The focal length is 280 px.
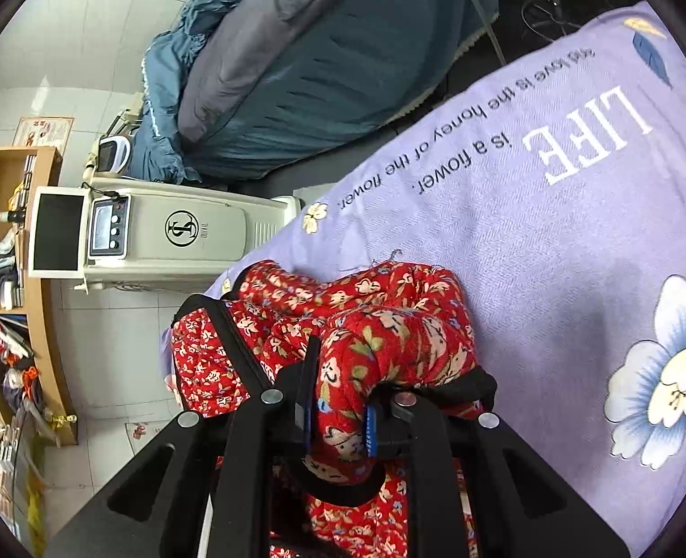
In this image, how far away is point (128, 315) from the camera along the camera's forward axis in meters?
1.123

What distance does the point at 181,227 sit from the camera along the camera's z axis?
90.1 cm

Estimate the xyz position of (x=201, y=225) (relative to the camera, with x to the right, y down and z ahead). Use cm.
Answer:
(-56.1, -21.2, 96.8)

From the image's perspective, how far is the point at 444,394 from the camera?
94mm

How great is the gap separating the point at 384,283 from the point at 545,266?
11.0cm

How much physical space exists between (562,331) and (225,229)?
1141mm

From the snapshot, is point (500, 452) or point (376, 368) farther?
point (376, 368)

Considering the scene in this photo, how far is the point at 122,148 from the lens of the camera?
1.144m

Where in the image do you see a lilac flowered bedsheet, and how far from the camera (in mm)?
(562, 252), 134 mm

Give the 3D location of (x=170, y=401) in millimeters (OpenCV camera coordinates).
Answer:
(-1012, 722, 1251)

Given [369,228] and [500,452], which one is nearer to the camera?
[500,452]

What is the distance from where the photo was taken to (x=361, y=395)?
7.8cm

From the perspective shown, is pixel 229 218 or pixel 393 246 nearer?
pixel 393 246

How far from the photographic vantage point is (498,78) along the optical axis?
14.7 centimetres

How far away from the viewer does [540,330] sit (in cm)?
14.4

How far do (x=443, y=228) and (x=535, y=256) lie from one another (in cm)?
7.2

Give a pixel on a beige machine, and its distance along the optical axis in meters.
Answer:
(159, 230), 0.826 meters

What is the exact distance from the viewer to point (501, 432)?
0.201 feet

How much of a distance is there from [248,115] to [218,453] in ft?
3.061

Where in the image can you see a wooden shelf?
(29, 297)
